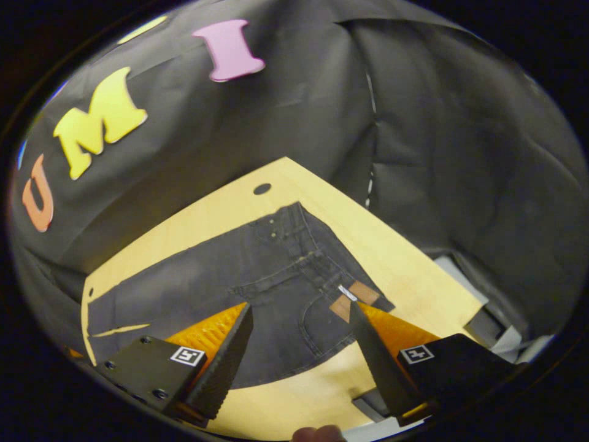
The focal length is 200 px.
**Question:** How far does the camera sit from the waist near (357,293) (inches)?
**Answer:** 9 in

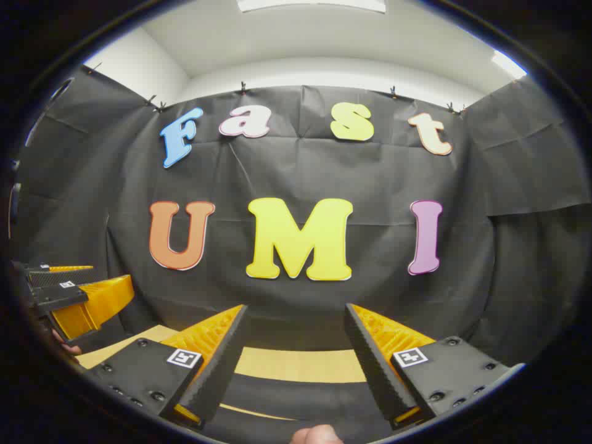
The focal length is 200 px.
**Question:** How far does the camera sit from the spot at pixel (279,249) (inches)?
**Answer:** 26 in

